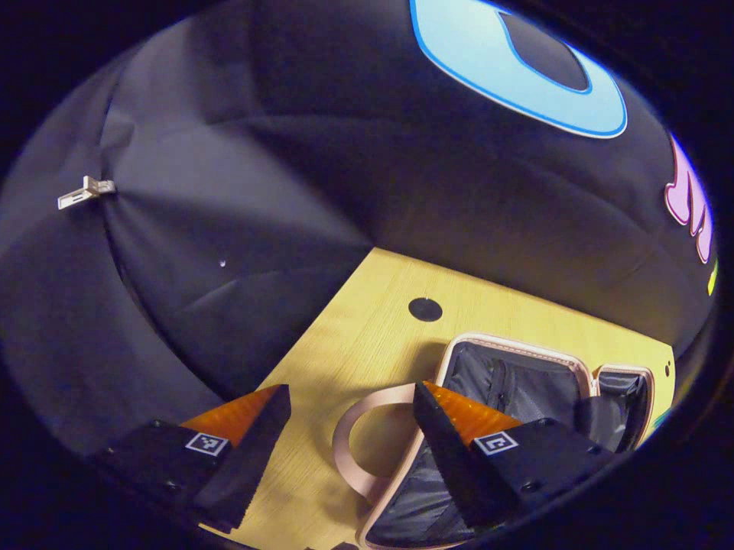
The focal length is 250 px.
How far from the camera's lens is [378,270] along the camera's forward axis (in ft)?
1.522

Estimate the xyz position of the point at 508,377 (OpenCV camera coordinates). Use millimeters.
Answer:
(158, 127, 219)

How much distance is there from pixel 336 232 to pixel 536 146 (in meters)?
0.386

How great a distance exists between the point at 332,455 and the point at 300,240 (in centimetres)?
40.9

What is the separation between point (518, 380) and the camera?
215 mm

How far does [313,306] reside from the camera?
0.529m

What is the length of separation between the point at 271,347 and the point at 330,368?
275 millimetres

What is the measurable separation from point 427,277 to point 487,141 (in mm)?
299

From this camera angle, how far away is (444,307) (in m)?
0.393

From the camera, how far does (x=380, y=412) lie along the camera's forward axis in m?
0.226

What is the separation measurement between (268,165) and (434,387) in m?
0.412

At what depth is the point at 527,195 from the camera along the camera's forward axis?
26.0 centimetres

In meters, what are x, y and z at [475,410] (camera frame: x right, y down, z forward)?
(0.056, 0.077, 0.099)

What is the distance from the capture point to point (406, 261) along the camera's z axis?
495mm

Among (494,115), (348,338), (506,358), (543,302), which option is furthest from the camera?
(543,302)

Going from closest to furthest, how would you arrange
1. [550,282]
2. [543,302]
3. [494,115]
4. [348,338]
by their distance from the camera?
[494,115] → [348,338] → [550,282] → [543,302]

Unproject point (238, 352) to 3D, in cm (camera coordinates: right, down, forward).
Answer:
(-27.1, 18.6, 45.2)

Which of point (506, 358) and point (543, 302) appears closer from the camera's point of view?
point (506, 358)

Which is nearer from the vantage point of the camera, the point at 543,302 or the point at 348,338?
the point at 348,338

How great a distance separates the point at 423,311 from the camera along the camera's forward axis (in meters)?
0.380

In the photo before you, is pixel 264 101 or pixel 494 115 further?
pixel 264 101

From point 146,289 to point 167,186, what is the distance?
0.710 feet

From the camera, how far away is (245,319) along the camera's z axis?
46.2 cm
